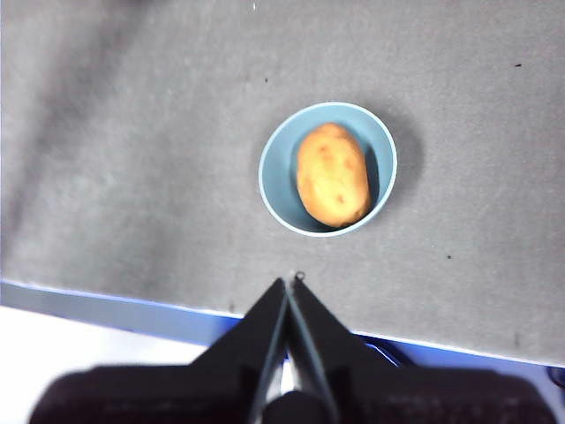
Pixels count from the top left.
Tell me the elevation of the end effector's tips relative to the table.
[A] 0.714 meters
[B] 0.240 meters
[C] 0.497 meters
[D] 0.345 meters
B

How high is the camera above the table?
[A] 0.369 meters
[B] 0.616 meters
A

